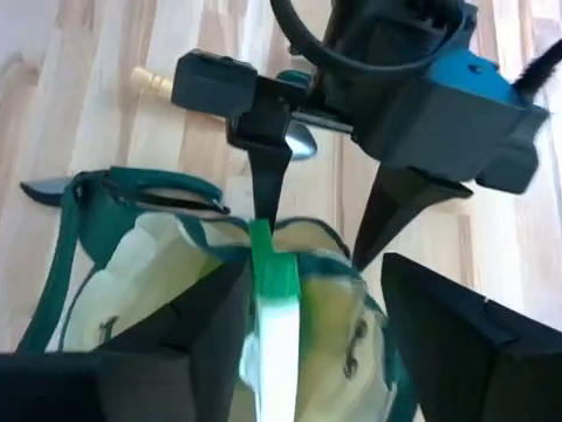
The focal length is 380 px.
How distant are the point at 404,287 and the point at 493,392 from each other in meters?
0.033

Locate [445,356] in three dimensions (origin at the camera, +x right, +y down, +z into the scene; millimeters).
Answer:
(33, 29, 74)

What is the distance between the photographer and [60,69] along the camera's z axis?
34.5 centimetres

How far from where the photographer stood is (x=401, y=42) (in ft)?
0.507

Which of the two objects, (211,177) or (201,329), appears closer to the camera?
(201,329)

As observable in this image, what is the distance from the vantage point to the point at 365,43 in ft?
0.532

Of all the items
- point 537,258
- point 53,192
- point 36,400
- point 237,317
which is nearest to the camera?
point 36,400

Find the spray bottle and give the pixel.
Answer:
[274,315]

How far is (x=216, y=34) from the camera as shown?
367 millimetres

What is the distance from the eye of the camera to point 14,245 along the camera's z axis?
0.304 metres

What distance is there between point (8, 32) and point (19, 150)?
0.394ft

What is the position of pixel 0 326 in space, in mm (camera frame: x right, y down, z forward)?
(-212, 87, 288)

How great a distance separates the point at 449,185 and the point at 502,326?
141mm

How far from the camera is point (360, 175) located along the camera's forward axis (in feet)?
1.127

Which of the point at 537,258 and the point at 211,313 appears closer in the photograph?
the point at 211,313

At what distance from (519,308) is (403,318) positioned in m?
0.298

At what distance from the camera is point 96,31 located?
35.8cm

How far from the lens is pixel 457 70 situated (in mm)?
131
